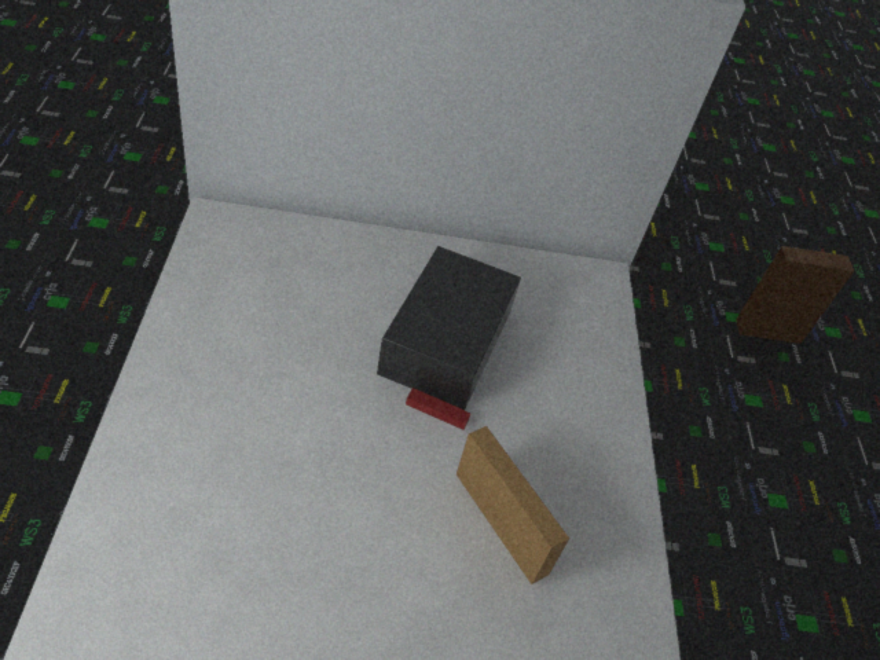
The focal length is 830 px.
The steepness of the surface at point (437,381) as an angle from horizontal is 90 deg.
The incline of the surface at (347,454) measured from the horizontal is 0 deg.
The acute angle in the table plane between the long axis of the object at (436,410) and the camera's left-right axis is 23 deg.
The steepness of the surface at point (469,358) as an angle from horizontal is 0 deg.
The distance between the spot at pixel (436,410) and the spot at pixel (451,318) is 12.3cm.
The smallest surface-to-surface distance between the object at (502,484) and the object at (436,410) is 5.4cm.
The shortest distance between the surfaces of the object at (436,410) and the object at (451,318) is 0.9cm.
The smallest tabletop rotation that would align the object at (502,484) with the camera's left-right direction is 58 deg.
